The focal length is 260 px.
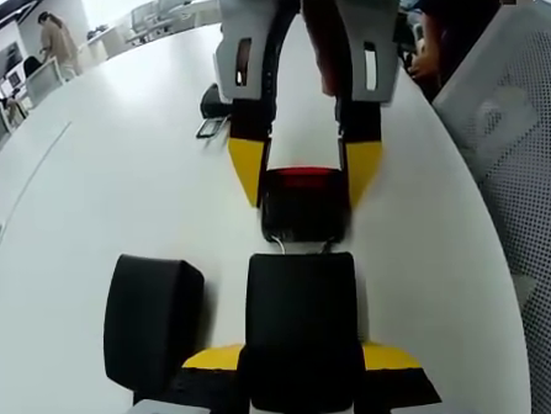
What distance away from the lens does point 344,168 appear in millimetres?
157

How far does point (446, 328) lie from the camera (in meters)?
0.117

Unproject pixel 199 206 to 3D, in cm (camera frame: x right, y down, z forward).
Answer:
(-5.7, -0.1, 18.8)

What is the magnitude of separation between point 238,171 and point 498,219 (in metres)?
0.221

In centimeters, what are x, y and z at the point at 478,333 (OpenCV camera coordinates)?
(12.2, 7.6, 10.9)

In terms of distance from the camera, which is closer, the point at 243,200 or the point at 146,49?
the point at 243,200

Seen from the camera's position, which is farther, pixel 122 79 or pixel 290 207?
pixel 122 79

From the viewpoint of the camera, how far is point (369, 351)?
0.087 m

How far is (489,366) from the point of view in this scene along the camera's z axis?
9.5 cm

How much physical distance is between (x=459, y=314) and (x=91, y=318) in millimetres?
246

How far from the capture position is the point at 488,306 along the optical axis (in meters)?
0.117

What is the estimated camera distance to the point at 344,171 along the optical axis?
0.159m

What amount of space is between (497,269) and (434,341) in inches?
2.95

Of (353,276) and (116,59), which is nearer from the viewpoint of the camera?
(353,276)

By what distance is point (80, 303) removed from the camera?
0.149 metres

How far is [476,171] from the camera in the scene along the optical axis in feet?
0.657

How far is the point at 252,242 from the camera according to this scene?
0.166 m

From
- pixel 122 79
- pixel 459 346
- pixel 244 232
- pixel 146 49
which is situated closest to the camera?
pixel 459 346

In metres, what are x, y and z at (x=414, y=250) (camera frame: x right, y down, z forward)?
(0.089, 0.028, 0.149)

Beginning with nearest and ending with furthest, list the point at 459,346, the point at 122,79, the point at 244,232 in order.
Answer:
1. the point at 459,346
2. the point at 244,232
3. the point at 122,79

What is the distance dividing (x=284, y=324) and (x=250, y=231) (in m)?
0.079

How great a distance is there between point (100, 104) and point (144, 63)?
16.2 cm

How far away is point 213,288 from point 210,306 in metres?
0.011
